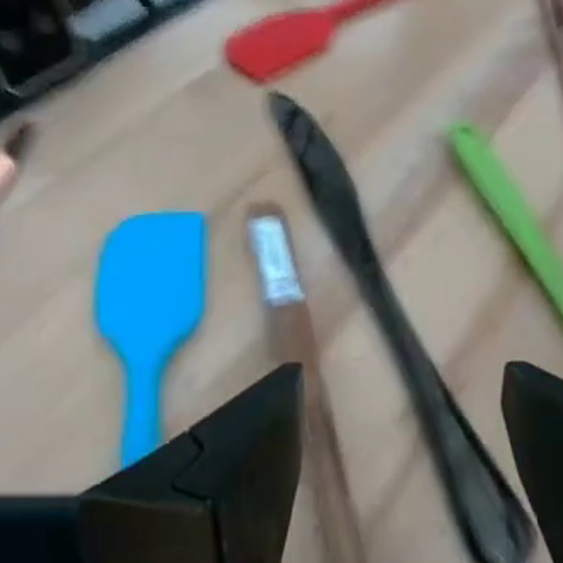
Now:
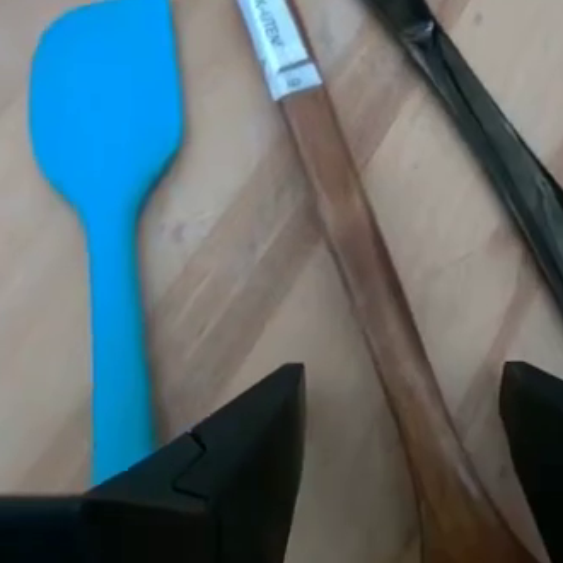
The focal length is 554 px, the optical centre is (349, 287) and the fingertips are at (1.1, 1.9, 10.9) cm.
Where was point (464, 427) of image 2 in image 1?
[367, 542]
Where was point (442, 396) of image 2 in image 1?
[355, 519]
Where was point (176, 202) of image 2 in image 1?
[192, 360]
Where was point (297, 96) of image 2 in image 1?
[283, 302]
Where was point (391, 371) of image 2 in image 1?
[324, 497]
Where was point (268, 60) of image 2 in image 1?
[267, 273]
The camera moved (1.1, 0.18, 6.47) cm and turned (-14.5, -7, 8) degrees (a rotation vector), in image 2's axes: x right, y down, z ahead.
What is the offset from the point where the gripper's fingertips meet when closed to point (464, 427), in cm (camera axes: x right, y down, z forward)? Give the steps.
Same point in image 1: (367, 542)
Lens distortion: small
With the camera's turn undone = (367, 542) rotated by (14.5, 7, -8) degrees = (455, 380)
Parallax in y = 380 - 427 = -47 px
Pixels from centre = 380 - 287 = 93 px
Depth = (focal length * move down - pixels from centre * move ahead) / parallax = (554 * 0.18 - 93 * 6.47) / (-47) = (99.72 - 601.71) / (-47) = -501.99 / (-47) = 10.7 cm
Right of the camera = (x - centre x) * depth / focal length = (464 - 349) * 10.7 / 554 = 2.2 cm
Down from the camera = (y - centre y) * depth / focal length = (427 - 287) * 10.7 / 554 = 2.7 cm
Offset = (right, down, depth) - fingertips = (2.2, 2.7, 10.7) - (1.1, 1.9, 10.9) = (1.1, 0.8, -0.2) cm
Is that point where the fingertips would close? yes
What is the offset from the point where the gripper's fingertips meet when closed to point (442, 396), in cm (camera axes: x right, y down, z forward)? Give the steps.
Same point in image 1: (355, 519)
Lens distortion: small
With the camera's turn undone = (355, 519) rotated by (14.5, 7, -8) degrees = (442, 362)
Parallax in y = 362 - 396 = -34 px
Pixels from centre = 362 - 287 = 75 px
Depth = (focal length * move down - pixels from centre * move ahead) / parallax = (554 * 0.18 - 75 * 6.47) / (-34) = (99.72 - 485.25) / (-34) = -385.53 / (-34) = 11.3 cm
Right of the camera = (x - centre x) * depth / focal length = (442 - 349) * 11.3 / 554 = 1.9 cm
Down from the camera = (y - centre y) * depth / focal length = (396 - 287) * 11.3 / 554 = 2.2 cm
Offset = (right, down, depth) - fingertips = (1.9, 2.2, 11.3) - (1.1, 1.9, 10.9) = (0.8, 0.3, 0.4) cm
Is that point where the fingertips would close? yes
